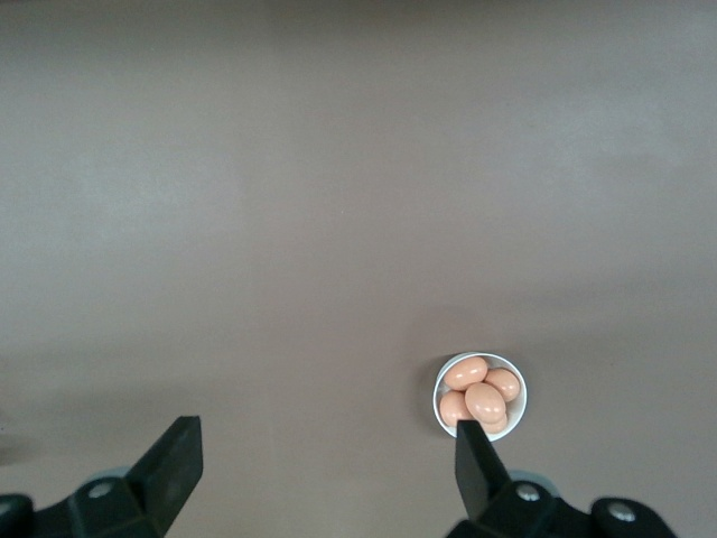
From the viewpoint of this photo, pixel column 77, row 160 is 54.9 cm away.
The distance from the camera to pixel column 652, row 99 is 54.9 cm.
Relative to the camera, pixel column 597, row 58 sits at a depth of 54.3 cm.
